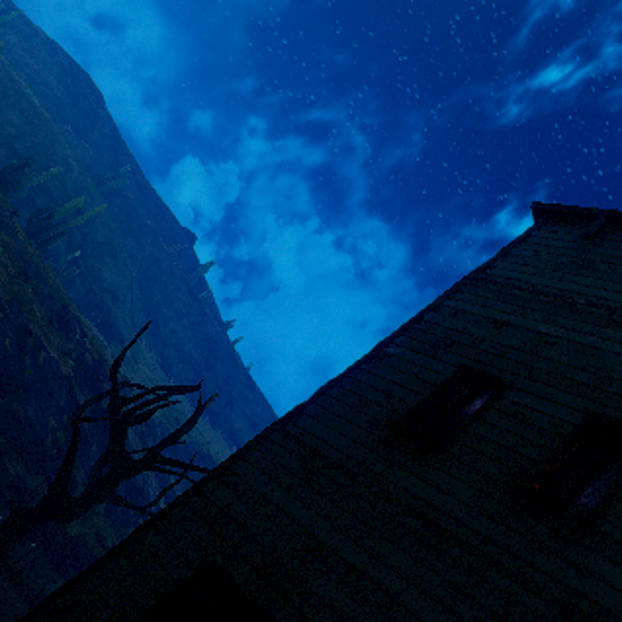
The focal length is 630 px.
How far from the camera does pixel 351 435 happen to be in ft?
25.4

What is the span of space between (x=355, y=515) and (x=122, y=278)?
62282mm

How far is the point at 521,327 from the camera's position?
830 cm

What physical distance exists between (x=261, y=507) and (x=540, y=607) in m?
3.54

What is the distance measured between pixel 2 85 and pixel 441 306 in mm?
62310

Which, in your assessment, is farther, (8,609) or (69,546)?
(69,546)

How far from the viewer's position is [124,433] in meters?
15.7

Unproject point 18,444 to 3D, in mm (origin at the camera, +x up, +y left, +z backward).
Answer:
(-5107, 10415, -24923)

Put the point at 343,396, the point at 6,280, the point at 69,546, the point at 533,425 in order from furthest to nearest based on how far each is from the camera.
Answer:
the point at 6,280 > the point at 69,546 > the point at 343,396 > the point at 533,425

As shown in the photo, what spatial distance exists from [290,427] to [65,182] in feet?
195

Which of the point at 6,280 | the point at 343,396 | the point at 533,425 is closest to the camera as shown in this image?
the point at 533,425

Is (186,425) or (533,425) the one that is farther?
(186,425)

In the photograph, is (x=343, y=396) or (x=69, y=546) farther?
(x=69, y=546)

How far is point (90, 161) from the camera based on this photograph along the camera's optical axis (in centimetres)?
8661

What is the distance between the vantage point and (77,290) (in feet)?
190

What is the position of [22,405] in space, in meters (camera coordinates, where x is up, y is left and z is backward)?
(-3.76, 10.45, -25.58)

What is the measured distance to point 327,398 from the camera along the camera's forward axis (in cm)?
865

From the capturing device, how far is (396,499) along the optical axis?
21.2 ft

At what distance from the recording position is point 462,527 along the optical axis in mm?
5817

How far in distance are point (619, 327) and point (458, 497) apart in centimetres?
325

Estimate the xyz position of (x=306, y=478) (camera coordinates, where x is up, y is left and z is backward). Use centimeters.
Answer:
(-200, 4, -737)

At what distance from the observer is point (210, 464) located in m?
58.4

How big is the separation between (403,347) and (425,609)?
4360mm
